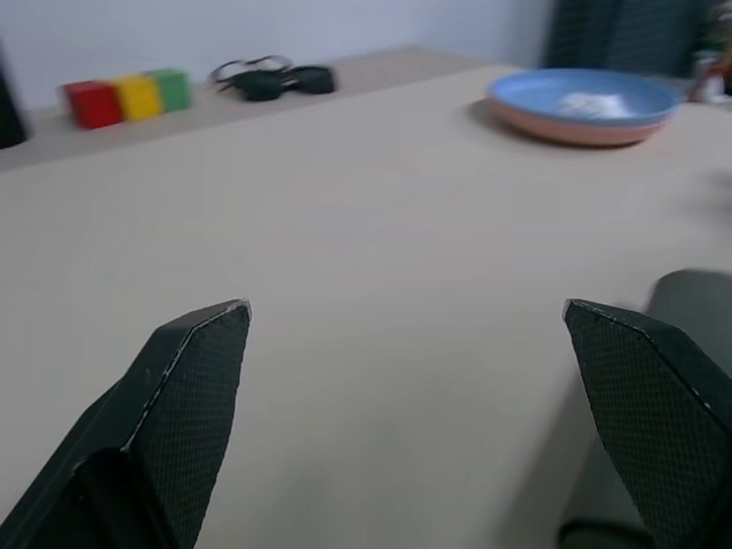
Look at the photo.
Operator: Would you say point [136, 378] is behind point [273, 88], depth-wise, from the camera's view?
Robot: No.
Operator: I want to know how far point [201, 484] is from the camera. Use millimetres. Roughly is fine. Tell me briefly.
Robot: 72mm from the camera.
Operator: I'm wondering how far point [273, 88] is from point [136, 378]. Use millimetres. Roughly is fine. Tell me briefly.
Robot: Straight line: 589mm.
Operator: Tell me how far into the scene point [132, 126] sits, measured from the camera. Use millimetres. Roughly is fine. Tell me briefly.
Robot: 501mm from the camera.
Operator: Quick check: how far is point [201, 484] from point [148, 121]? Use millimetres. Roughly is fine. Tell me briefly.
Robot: Somewhere around 537mm.
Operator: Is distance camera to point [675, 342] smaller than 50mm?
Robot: No.
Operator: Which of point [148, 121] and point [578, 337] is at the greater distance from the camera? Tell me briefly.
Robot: Probably point [148, 121].
